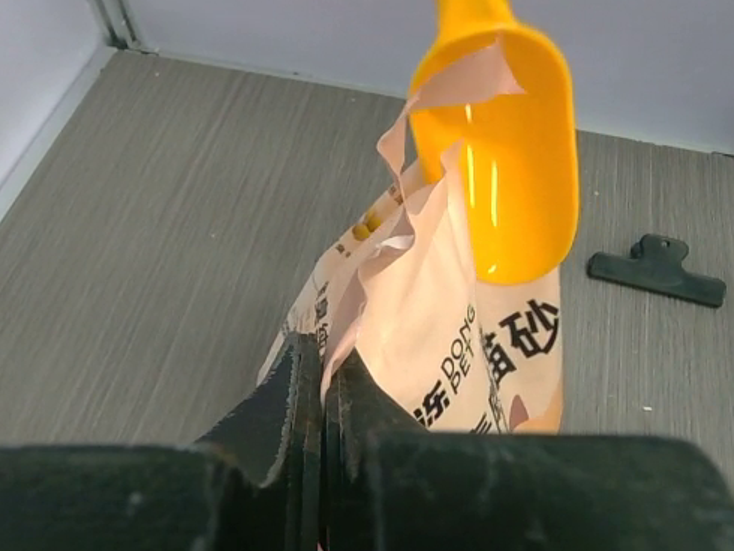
In the actual world, the point at (54, 54) is how far from the point at (586, 134), in centimeters? Reply in plain English.
Between the point at (54, 54) and the point at (586, 134), the distance is 53.0 cm.
What's the camera's distance to the point at (54, 54), in centimeters? Reply in plain English.
The point at (54, 54) lies at roughly 57.6 cm from the camera.
How far back from the lens is the point at (144, 431), in centimeters? Reply in plain English.
The distance between the lens and the point at (144, 431) is 41.4 cm.
Tell me how far into the scene the point at (622, 202) sits, measured from the camera. Give it in centimeters. Reply in plain English.
The distance between the lens and the point at (622, 202) is 52.1 cm.
Tell me how much more distant the point at (27, 150) is than the point at (104, 343). Give it in centimeters. Reply in plain English.
The depth of the point at (27, 150) exceeds that of the point at (104, 343) by 10.3 cm.
How far is the point at (622, 202) away from the point at (104, 343), in centimeters? Reply in plain English.
The point at (622, 202) and the point at (104, 343) are 44.8 cm apart.
Check if the point at (586, 134) is closer to camera than the point at (297, 436).
no
